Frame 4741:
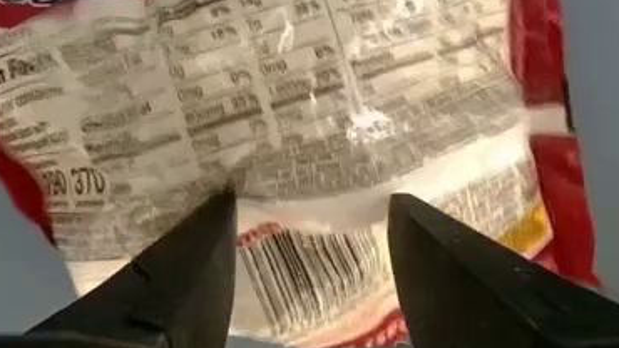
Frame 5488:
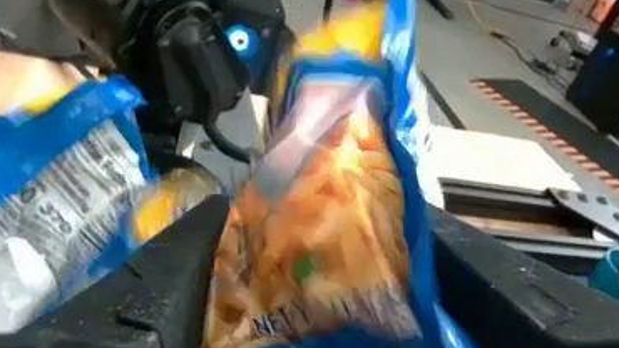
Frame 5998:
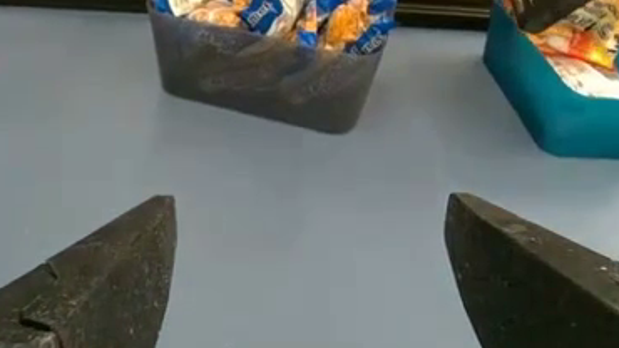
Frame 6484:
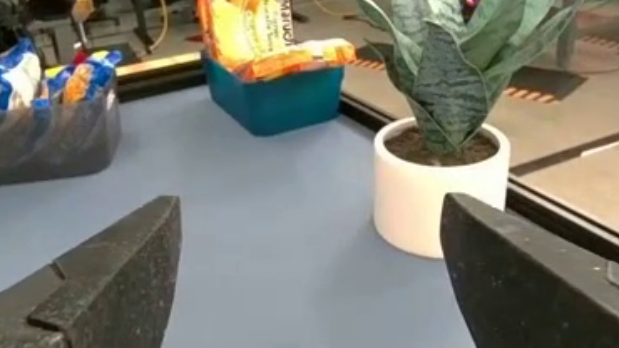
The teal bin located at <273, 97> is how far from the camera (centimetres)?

58.6 cm.

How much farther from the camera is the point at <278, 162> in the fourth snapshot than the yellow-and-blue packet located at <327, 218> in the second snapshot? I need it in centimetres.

46.5 cm.

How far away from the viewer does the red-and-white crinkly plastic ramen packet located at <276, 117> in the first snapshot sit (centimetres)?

10.1 cm.

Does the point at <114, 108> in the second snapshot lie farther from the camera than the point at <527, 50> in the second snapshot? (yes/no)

No.

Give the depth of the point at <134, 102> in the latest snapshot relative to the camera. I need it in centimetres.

72.3 cm.

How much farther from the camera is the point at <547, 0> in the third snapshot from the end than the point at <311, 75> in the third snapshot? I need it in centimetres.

442.5 cm.

